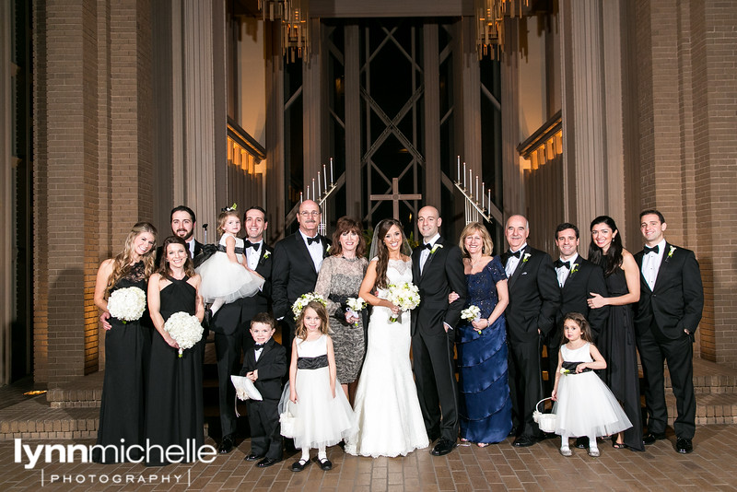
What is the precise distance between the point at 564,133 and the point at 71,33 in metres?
7.48

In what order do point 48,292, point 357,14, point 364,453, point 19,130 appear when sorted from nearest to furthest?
point 364,453, point 48,292, point 19,130, point 357,14

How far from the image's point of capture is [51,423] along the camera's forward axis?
6191 mm

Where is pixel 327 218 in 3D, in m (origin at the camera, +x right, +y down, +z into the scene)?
(-1.05, -0.70, 14.91)

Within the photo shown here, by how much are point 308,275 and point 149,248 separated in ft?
4.90

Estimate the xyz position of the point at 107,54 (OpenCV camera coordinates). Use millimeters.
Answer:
(-3748, -2743, 8344)

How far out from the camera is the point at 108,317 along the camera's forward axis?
524cm

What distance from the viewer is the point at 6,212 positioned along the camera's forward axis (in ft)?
30.4

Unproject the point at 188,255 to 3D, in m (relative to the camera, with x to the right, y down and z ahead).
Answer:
(-1.63, 0.09, 5.27)

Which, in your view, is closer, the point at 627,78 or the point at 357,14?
the point at 627,78

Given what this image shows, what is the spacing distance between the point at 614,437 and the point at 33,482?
5201 mm

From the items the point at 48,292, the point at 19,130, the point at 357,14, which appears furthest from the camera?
the point at 357,14

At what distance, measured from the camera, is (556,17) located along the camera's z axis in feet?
42.8

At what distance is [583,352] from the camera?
5270mm

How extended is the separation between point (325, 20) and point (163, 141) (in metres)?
7.58

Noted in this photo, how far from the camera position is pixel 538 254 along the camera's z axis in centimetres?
554

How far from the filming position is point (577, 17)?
30.3 feet

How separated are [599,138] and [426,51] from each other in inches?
283

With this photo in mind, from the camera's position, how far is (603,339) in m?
5.54

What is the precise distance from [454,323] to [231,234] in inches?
89.2

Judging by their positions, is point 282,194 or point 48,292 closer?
point 48,292

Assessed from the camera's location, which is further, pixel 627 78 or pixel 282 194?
pixel 282 194

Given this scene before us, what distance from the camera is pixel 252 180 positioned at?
1417 cm
